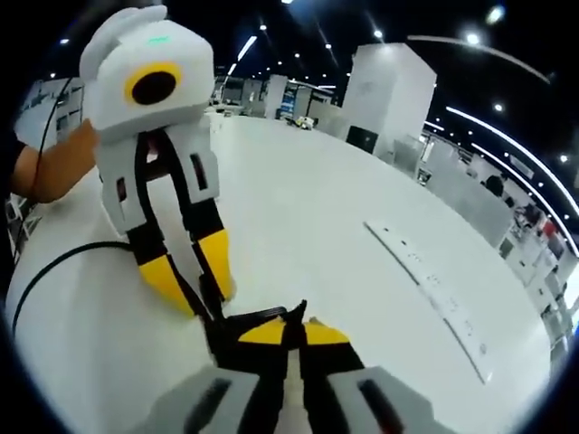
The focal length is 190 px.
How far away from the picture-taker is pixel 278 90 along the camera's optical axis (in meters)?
5.163

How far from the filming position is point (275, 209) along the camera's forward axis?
0.254 metres

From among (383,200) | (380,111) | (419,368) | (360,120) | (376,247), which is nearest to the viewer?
(419,368)

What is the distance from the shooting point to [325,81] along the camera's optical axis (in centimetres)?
484.0

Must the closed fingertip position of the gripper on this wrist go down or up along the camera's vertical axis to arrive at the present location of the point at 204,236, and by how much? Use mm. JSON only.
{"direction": "up", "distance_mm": 51}

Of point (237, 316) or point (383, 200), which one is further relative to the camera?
point (383, 200)

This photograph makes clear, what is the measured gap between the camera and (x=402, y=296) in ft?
0.563

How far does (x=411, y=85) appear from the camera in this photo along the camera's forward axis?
1.764 metres

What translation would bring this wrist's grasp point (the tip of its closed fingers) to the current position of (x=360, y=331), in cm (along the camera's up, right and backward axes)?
(-2.8, 4.4, -0.5)

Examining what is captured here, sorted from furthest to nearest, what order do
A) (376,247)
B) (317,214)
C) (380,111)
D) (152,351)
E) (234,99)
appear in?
(234,99)
(380,111)
(317,214)
(376,247)
(152,351)

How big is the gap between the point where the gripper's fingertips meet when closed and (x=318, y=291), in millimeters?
35

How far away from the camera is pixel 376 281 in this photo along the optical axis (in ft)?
0.601

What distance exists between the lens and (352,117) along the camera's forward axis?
2595 millimetres

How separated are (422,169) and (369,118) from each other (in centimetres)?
110.8

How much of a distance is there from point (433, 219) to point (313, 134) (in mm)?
910

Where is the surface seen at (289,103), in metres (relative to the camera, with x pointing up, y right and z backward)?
(4.359, -0.087, -5.572)

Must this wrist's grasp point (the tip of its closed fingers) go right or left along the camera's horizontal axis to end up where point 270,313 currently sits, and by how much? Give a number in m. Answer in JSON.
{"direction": "left", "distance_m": 0.028}

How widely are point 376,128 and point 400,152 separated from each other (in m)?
0.513

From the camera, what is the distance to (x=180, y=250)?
16.0 cm

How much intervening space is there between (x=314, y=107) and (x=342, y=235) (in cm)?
661.7

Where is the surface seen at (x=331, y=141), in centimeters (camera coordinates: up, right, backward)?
(49.4, 22.0, -97.9)

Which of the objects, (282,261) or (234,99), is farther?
(234,99)

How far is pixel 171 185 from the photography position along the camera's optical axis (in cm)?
25.0

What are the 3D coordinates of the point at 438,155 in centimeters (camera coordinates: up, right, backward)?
(84.5, 168.3, -160.0)

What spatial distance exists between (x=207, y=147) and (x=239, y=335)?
13.0 cm

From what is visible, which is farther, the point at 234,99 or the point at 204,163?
the point at 234,99

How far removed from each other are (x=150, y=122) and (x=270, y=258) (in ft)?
0.495
